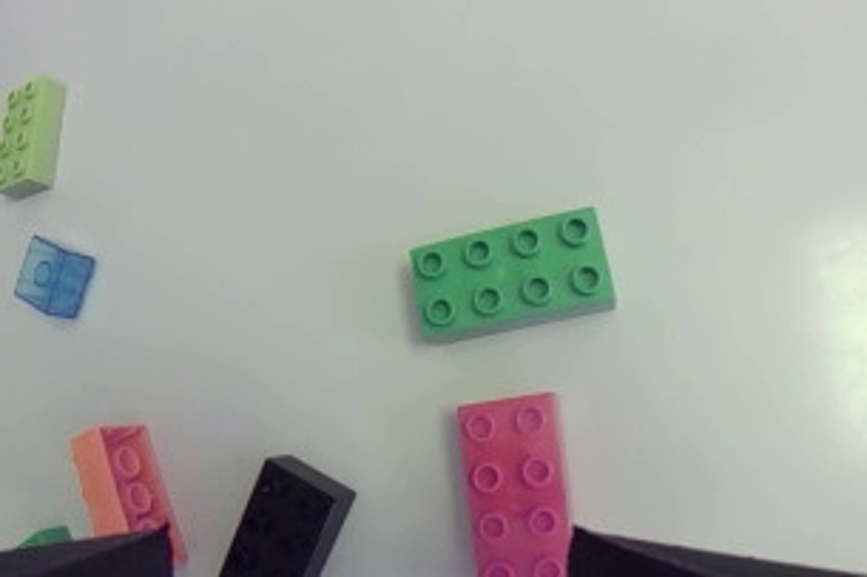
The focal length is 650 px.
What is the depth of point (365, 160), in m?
0.241
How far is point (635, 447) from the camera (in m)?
0.202
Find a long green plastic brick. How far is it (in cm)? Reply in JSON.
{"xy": [510, 271], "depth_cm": 20.0}
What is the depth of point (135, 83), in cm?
28.8
